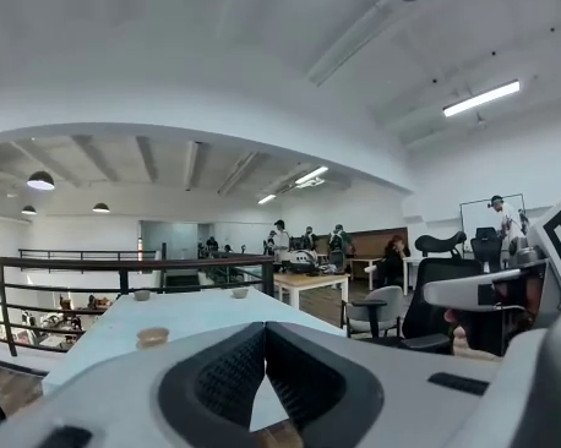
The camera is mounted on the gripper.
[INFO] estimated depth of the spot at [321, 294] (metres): 4.15
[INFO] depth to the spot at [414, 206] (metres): 3.72
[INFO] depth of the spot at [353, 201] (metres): 5.35
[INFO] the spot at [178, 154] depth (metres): 4.71
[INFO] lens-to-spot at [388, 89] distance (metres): 2.54
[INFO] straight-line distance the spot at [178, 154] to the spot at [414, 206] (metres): 6.20
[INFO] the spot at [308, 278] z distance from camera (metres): 1.97
